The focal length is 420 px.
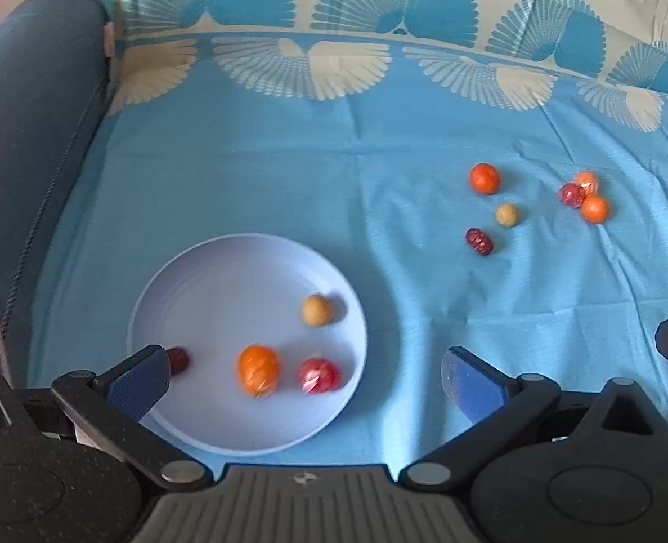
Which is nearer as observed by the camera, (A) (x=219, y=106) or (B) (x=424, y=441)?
(B) (x=424, y=441)

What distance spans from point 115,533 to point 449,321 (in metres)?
0.352

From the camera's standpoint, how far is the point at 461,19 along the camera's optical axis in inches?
22.17

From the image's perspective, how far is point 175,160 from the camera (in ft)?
1.459

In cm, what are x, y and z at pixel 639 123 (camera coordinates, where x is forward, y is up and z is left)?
(58.4, 26.0, -56.8)

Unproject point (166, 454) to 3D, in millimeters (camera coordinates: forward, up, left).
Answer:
(65, -33, 29)

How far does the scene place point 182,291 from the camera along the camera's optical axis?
35.2cm

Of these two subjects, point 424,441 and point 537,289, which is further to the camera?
point 537,289

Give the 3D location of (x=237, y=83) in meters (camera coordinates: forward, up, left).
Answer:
(0.528, 0.259, 0.131)

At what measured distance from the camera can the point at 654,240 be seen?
449 millimetres

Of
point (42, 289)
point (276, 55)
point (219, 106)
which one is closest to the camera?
point (42, 289)

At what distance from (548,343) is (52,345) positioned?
45.8 cm

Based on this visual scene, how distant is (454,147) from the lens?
1.621ft

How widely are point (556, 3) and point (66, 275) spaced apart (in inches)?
31.79

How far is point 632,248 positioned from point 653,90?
0.478 metres

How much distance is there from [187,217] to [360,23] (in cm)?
40.5

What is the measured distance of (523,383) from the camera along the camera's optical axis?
0.321 feet

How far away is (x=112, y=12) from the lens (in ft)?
1.517

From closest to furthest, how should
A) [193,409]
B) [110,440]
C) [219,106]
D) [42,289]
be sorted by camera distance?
[110,440] < [193,409] < [42,289] < [219,106]

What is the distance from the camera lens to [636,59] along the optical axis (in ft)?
1.975

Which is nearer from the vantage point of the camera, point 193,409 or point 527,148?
point 193,409

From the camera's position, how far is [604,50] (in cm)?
59.5

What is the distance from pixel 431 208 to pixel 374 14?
0.339 m
